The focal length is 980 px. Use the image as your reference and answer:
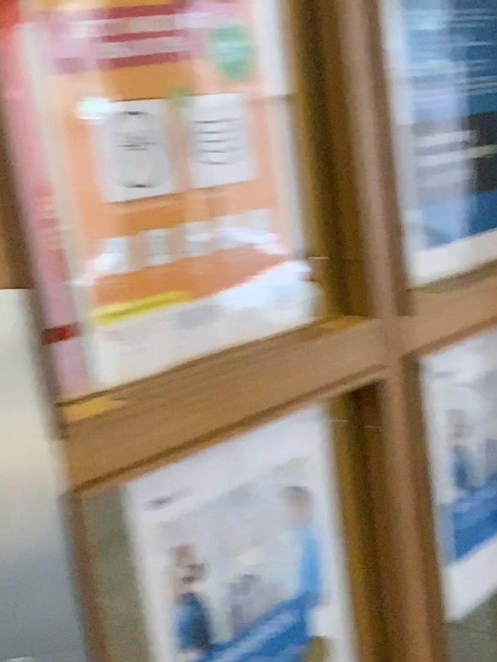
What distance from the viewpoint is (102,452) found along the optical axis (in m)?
0.69

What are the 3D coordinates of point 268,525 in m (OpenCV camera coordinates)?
(0.02, 0.17, 0.83)

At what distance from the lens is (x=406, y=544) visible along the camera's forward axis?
0.92 meters

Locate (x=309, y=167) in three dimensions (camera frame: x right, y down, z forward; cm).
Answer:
(6, -15, 90)

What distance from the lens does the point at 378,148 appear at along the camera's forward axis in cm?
85

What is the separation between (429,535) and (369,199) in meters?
0.33

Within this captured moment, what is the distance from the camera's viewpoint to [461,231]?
0.99 meters

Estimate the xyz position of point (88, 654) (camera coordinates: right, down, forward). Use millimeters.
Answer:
(-108, 219, 669)

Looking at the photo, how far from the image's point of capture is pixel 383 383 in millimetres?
890

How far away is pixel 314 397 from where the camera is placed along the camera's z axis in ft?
2.69

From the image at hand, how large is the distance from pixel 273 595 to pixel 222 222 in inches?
12.5

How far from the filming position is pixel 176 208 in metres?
0.74

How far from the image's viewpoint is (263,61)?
2.67 ft

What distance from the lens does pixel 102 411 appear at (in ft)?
2.28
